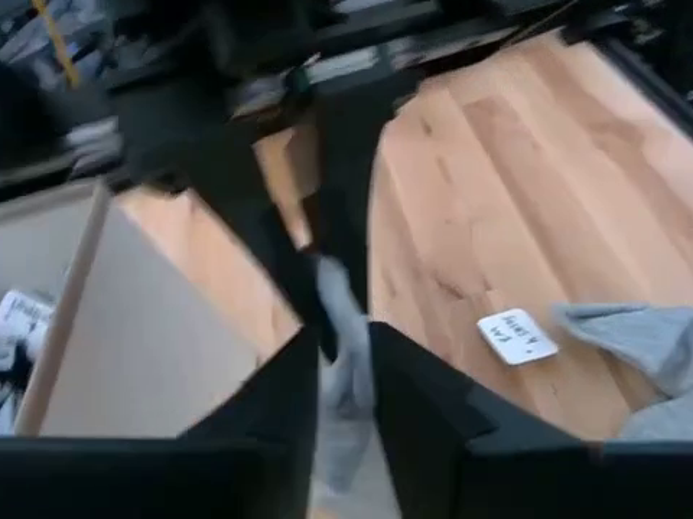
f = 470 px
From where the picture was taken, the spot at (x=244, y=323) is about 410 millimetres away.
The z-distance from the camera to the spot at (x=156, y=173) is 106 millimetres.
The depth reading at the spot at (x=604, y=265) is 351 millimetres.
